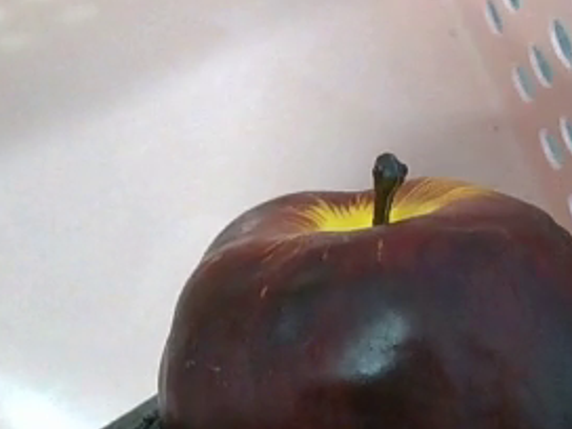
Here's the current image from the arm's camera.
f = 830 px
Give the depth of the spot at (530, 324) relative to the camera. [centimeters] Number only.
9.8

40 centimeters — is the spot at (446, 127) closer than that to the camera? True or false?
true

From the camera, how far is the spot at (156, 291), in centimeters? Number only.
19.6

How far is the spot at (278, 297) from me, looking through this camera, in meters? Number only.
0.103

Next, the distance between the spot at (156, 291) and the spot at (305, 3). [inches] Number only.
2.9

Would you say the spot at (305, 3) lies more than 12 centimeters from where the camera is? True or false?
true

